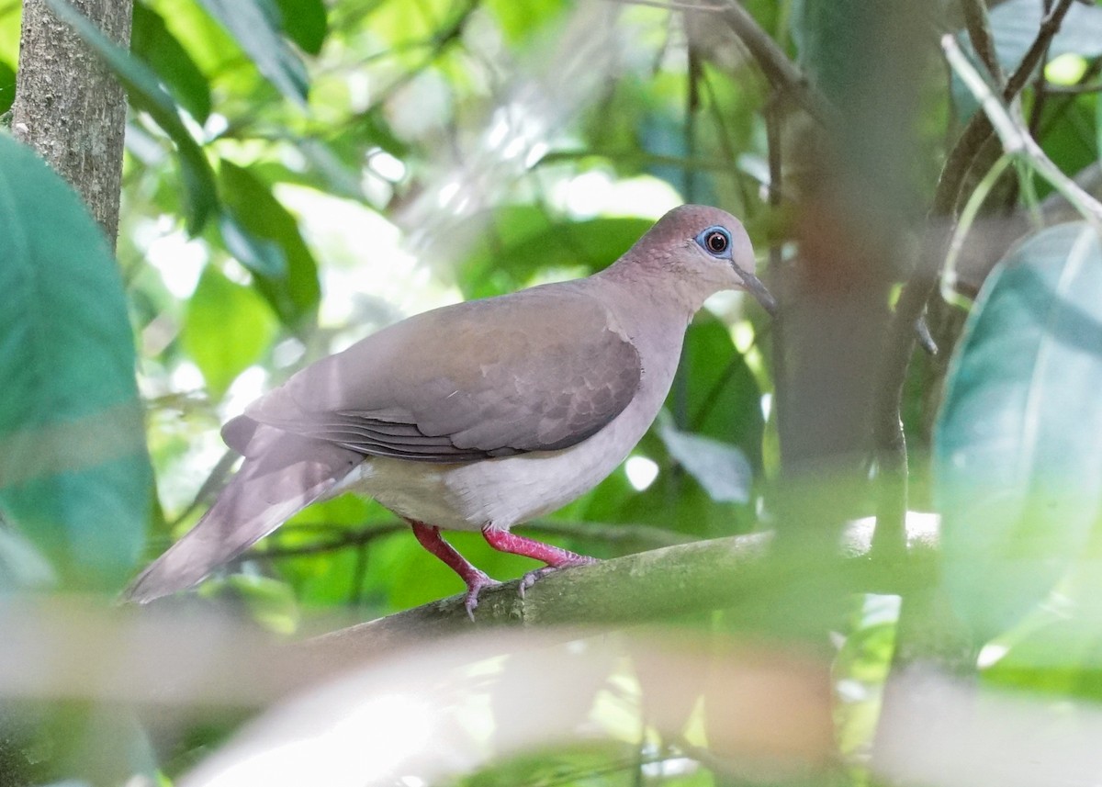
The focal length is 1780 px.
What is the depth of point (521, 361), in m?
0.692
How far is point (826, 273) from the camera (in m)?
0.442
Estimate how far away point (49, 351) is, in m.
0.399
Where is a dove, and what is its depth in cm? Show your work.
Pixel: (477, 408)
Endpoints: (125, 593), (750, 275)
Span in the image = sqrt((750 - 125)^2 + (593 - 275)^2) = 701 px
Physical span ≈ 27.0 cm
Distance = focal length * physical span / span in the image = 1780 * 27.0 / 701 = 68.6 cm
